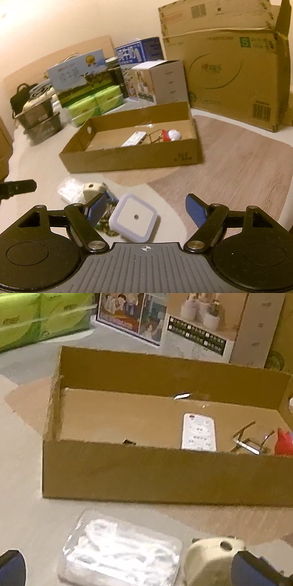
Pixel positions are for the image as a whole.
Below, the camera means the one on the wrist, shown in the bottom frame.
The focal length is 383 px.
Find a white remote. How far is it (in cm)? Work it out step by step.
Pixel: (199, 432)
Edge pixels: (182, 431), (215, 433)
Size in pixels = √((215 − 182)² + (433 − 431)²) = 33 px
True size ≈ 4.0 cm
Distance = focal length × true size / size in pixels = 383 × 4.0 / 33 = 46.4 cm
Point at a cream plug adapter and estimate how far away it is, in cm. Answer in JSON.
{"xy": [209, 567], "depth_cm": 26.1}
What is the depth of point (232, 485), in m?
0.353
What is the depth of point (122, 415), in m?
0.476
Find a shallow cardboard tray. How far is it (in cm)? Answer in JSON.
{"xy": [191, 472], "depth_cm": 33.7}
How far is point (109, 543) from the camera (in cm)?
28.3
